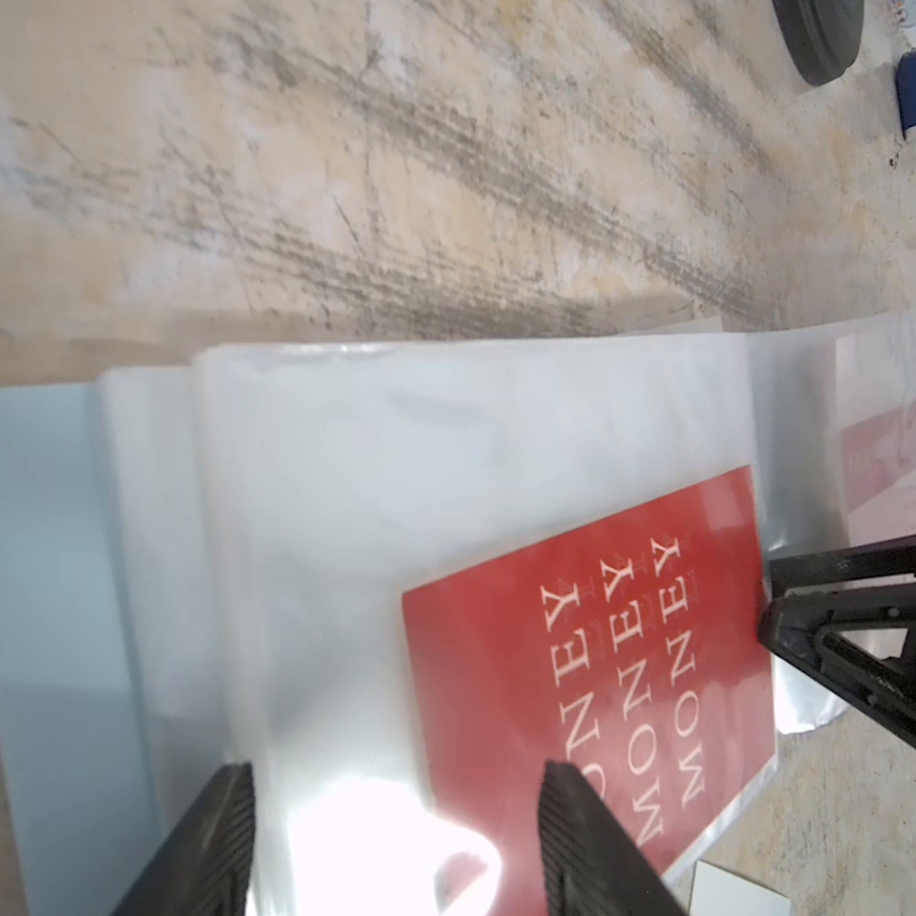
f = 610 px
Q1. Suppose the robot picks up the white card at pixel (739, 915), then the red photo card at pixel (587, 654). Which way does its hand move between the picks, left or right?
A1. left

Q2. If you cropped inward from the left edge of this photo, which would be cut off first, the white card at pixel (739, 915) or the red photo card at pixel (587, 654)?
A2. the red photo card

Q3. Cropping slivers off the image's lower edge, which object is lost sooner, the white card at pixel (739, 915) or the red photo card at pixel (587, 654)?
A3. the white card

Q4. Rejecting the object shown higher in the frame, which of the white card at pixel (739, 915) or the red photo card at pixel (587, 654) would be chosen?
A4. the white card

